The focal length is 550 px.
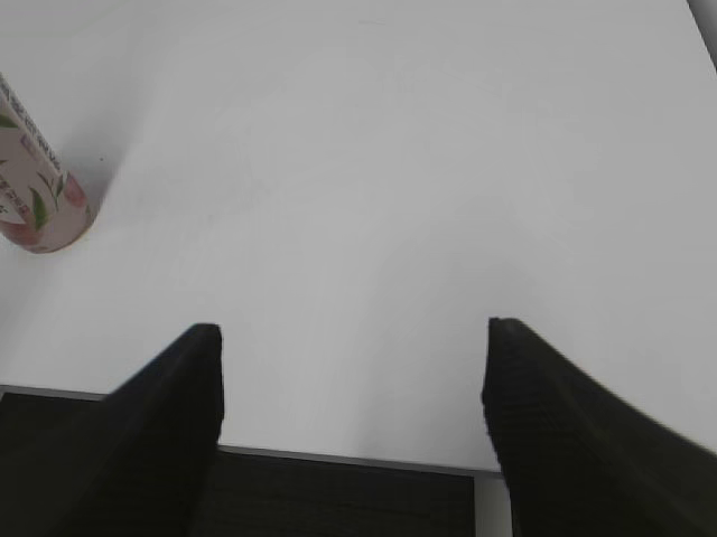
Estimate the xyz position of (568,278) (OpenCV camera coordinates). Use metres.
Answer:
(0.150, 0.022, 0.399)

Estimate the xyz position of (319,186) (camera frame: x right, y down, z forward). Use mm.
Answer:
(-34, -51, 454)

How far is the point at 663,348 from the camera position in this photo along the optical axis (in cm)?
36.7

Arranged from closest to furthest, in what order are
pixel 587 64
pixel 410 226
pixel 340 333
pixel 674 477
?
pixel 674 477, pixel 340 333, pixel 410 226, pixel 587 64

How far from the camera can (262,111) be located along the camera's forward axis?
50.8cm

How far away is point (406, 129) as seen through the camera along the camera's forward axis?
48.9cm

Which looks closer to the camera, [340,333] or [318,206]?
[340,333]

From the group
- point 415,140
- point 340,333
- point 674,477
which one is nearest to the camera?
point 674,477

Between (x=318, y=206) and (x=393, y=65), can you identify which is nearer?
(x=318, y=206)

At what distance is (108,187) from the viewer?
0.460 m

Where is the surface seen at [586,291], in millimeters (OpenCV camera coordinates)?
(160, 31, 393)

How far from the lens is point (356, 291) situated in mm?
397

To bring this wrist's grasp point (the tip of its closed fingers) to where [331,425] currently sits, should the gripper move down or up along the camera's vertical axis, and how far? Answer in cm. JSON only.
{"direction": "down", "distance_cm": 8.6}

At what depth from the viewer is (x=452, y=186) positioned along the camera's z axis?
1.478 feet

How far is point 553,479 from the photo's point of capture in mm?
86

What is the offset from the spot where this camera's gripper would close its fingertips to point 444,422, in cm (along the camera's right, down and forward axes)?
(5.3, 8.3, 22.2)

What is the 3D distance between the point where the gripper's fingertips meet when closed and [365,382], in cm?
24.6

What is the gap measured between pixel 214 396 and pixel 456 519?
1112mm

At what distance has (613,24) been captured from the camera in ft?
1.853

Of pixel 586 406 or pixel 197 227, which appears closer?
pixel 586 406

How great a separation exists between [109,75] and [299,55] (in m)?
0.187

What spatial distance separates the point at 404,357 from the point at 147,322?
18.2cm

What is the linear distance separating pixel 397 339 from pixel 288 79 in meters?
0.289

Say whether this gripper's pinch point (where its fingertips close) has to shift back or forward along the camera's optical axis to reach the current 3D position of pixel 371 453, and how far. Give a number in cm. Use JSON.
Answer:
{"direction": "forward", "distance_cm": 21.3}

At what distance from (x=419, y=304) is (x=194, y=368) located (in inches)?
11.79

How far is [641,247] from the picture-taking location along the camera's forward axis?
412 mm

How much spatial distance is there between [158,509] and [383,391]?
0.279 m
